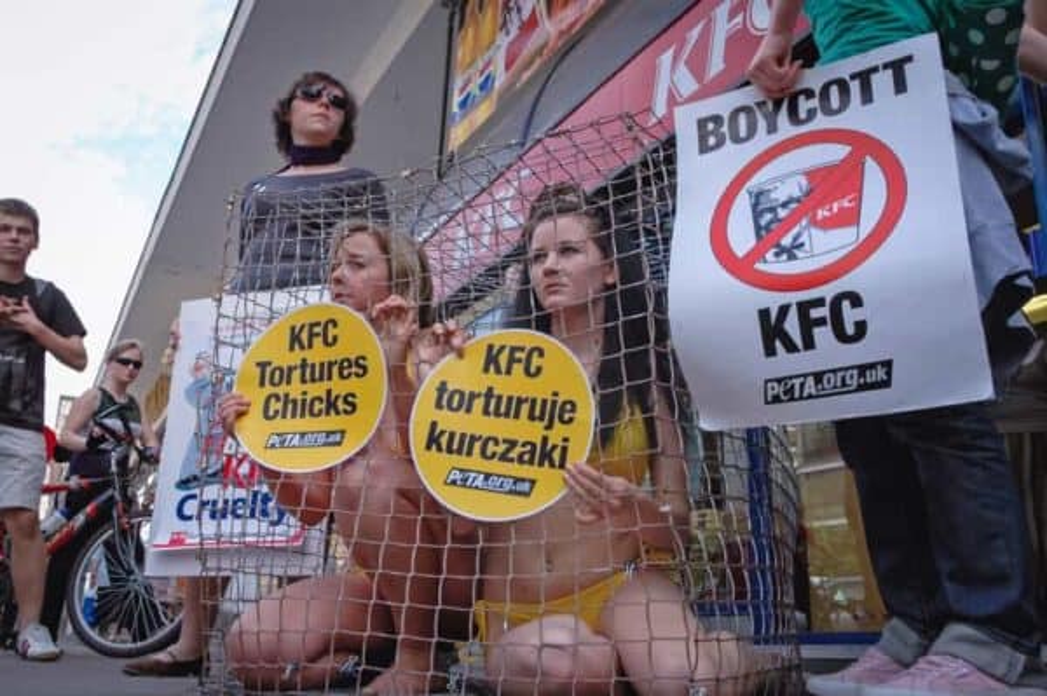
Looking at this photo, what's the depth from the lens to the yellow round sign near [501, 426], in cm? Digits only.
297.3

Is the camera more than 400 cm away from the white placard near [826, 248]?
no

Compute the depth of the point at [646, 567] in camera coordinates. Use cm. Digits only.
301.6

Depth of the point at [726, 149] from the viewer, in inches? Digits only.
117.1

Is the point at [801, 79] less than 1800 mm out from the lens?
no

